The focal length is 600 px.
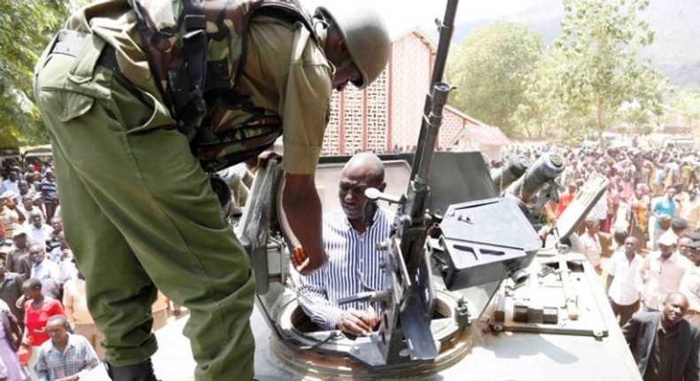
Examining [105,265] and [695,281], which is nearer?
[105,265]

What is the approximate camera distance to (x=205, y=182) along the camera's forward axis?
1.99 metres

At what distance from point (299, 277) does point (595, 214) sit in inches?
370

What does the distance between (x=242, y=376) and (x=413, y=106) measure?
88.1 feet

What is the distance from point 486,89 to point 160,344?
47.2 meters

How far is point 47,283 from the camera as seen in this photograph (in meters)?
6.68

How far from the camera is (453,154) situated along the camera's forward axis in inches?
167

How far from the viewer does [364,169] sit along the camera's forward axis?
382 cm

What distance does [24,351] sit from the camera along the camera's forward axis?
19.9 feet

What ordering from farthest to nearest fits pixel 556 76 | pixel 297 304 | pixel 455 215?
pixel 556 76 → pixel 297 304 → pixel 455 215

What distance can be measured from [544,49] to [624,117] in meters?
29.0

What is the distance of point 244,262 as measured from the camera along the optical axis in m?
2.04

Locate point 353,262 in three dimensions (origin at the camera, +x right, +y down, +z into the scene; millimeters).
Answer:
(20, 455, 3799)

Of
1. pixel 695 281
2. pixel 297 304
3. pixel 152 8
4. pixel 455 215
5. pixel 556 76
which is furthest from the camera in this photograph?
pixel 556 76

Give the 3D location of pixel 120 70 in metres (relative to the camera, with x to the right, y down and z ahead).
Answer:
(-0.72, -0.38, 1.90)

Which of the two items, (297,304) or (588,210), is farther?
(588,210)

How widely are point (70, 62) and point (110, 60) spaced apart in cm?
13

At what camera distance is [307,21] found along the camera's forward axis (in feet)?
6.64

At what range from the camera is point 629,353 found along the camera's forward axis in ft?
9.91

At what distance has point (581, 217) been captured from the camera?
4.91 m

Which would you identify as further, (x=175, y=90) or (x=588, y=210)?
(x=588, y=210)

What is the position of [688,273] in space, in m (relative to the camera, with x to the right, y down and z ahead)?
(3.55, 0.87, 6.32)

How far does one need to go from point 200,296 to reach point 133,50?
0.81 metres
